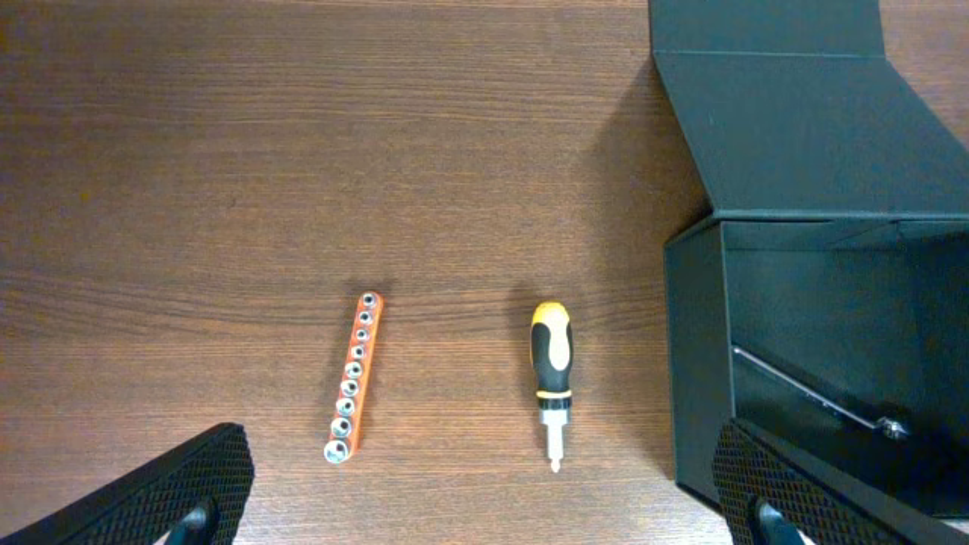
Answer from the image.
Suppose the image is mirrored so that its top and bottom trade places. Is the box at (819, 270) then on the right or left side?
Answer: Right.
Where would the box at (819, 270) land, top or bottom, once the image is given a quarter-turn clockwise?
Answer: Bottom.
